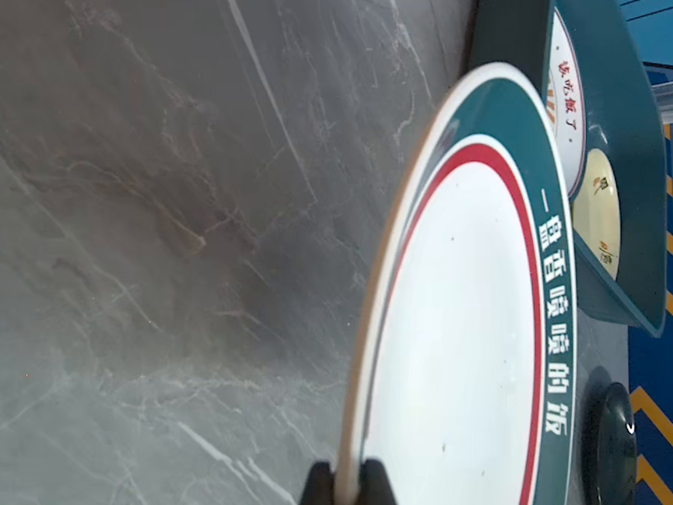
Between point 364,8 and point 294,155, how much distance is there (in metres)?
0.106

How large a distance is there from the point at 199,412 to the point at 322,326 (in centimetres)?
7.5

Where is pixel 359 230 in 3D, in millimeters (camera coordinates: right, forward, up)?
(13, 294, 13)

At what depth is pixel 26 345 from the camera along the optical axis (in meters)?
0.173

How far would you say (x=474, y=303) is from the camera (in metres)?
0.161

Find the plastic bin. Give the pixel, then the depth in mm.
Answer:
(614,75), 532 mm

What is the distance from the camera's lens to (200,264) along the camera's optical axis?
21.9cm

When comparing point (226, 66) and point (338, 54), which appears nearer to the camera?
point (226, 66)

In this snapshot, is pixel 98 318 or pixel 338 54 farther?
pixel 338 54

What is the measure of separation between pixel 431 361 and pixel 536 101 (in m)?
0.083

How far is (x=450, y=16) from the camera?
1.223ft

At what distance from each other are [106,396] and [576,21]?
19.24 inches

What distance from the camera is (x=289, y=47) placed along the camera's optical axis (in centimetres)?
25.5

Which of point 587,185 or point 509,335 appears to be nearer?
point 509,335

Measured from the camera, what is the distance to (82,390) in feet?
0.613

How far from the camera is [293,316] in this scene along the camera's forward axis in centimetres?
25.8

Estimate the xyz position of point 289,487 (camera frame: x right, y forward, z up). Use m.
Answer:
(-0.021, 0.256, -0.100)

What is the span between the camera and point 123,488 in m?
0.198
